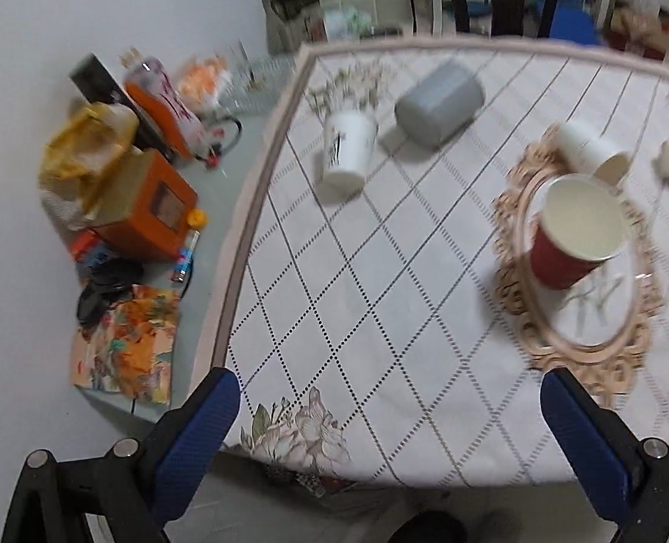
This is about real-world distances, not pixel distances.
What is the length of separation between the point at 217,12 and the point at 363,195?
0.715m

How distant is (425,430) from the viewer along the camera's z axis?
335 millimetres

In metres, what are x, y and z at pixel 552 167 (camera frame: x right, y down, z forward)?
(0.287, -0.140, 0.412)

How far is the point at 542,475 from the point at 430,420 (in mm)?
133

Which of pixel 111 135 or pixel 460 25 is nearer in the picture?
pixel 111 135

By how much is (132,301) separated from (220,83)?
0.449 m

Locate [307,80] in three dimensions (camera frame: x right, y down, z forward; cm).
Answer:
(-5.9, -34.7, 60.5)

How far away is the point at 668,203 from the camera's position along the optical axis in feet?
1.121

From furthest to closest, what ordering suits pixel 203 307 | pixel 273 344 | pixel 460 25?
pixel 460 25, pixel 203 307, pixel 273 344

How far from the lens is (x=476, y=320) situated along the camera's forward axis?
0.365 metres

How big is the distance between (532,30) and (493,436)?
1.888 meters

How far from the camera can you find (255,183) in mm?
524

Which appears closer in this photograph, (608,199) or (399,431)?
(608,199)

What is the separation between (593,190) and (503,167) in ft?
0.572

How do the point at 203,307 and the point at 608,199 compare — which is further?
the point at 203,307

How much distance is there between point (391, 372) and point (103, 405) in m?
0.534

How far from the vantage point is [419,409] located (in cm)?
34.5

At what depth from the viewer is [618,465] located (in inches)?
2.16

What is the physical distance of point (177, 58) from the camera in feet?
2.151

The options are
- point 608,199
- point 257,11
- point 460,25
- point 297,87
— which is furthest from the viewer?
point 460,25

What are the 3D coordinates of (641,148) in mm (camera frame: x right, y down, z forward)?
(454, -187, 383)

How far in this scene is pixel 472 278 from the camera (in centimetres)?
38.4

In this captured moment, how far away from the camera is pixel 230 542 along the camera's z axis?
17.27 inches
